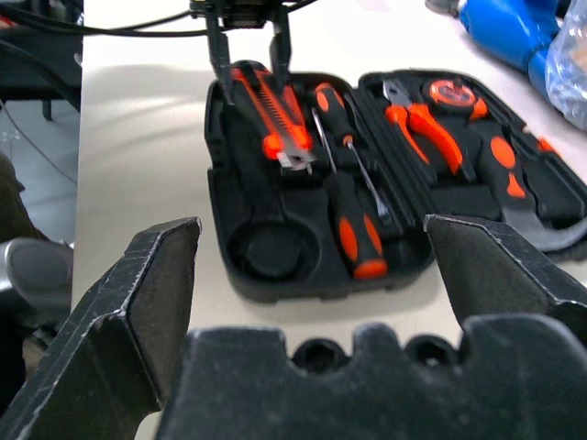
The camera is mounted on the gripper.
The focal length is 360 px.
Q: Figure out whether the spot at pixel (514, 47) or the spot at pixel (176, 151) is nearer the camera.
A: the spot at pixel (176, 151)
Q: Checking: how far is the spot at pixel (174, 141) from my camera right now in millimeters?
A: 303 mm
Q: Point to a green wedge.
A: I don't see the green wedge anywhere in the frame.
